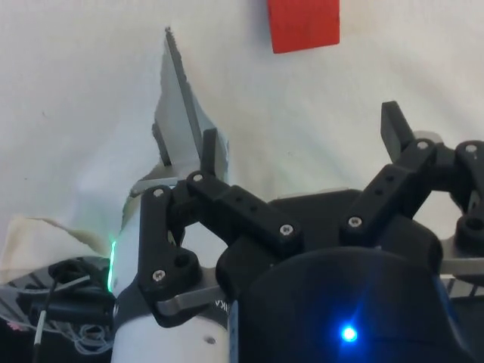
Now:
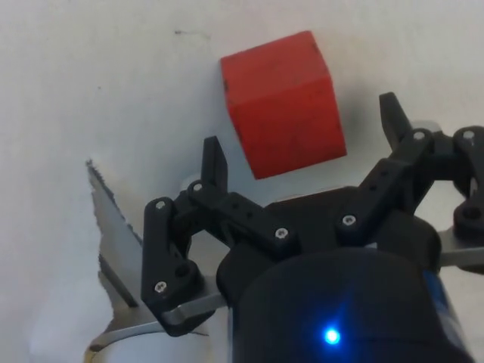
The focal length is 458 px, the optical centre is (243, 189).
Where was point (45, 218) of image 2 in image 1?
[122, 72]
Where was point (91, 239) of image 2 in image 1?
[152, 96]
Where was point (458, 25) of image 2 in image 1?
out of view
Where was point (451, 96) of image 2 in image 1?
[437, 18]
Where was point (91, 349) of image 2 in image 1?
[133, 191]
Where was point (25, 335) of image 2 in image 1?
[79, 176]
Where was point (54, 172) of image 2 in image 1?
[140, 33]
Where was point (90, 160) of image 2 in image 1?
[169, 27]
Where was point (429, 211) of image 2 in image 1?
[407, 112]
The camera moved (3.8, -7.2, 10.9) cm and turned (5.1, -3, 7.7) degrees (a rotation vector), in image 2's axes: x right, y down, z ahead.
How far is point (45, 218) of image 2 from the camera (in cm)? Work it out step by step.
Same point in image 1: (122, 72)
Lens distortion: small
Corrected for the turn = (122, 72) rotated by (-5.1, 3, -7.7) degrees = (138, 131)
Parallax in x = 138 - 45 = 93 px
Pixels from centre = 138 - 243 = -105 px
Depth = (focal length · move right - pixels from centre · move ahead) / parallax = (458 · 3.8 - (-105) · 10.9) / 93 = (1740.4 - (-1144.5)) / 93 = 2884.9 / 93 = 31.0 cm
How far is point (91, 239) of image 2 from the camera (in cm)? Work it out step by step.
Same point in image 1: (152, 96)
Lens distortion: small
Corrected for the turn = (152, 96) rotated by (-5.1, 3, -7.7) degrees = (169, 149)
Parallax in y = 149 - 239 = -90 px
Pixels from centre = 149 - 189 = -40 px
Depth = (focal length · move down - pixels from centre · move ahead) / parallax = (458 · (-7.2) - (-40) · 10.9) / (-90) = (-3297.6 - (-436)) / (-90) = -2861.6 / (-90) = 31.8 cm
